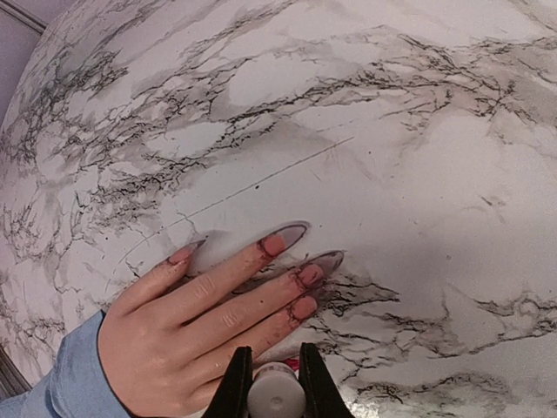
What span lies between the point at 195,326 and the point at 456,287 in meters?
0.129

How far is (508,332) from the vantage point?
0.339 feet

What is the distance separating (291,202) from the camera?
0.534 ft

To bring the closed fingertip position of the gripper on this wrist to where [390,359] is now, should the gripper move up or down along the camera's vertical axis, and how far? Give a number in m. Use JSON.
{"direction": "down", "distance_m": 0.022}

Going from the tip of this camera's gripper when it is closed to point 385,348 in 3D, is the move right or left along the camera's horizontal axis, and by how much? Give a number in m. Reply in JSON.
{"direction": "right", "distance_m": 0.054}

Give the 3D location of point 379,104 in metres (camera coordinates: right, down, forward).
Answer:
(0.061, -0.057, 0.155)

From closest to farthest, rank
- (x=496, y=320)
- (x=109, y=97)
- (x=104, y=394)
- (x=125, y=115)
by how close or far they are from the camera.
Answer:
(x=496, y=320)
(x=104, y=394)
(x=125, y=115)
(x=109, y=97)

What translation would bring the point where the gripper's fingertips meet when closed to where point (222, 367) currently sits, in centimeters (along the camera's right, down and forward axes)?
(-2.6, 2.9, 4.1)

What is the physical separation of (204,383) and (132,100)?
240mm

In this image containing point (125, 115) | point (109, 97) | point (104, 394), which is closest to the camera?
point (104, 394)

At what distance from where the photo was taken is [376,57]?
16.2cm

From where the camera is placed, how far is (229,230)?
17.4 cm

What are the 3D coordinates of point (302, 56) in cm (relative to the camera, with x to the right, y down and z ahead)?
(2.1, -10.0, 18.3)

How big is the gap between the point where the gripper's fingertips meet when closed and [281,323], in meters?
0.044

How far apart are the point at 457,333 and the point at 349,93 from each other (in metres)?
0.141

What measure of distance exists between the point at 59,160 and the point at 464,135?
382 millimetres

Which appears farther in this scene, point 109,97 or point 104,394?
point 109,97

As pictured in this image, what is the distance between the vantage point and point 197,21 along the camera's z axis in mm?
240

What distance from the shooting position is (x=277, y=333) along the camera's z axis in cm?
13.7

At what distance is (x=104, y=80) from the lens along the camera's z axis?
0.284m

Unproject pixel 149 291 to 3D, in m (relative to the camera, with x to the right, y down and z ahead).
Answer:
(-0.072, 0.050, 0.163)

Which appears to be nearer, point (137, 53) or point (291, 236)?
point (291, 236)

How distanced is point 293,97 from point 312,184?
0.058 metres

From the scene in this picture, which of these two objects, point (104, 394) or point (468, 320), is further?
point (104, 394)

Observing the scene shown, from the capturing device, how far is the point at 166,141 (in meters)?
0.214

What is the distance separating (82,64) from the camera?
33.1 centimetres

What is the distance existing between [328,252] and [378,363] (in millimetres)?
62
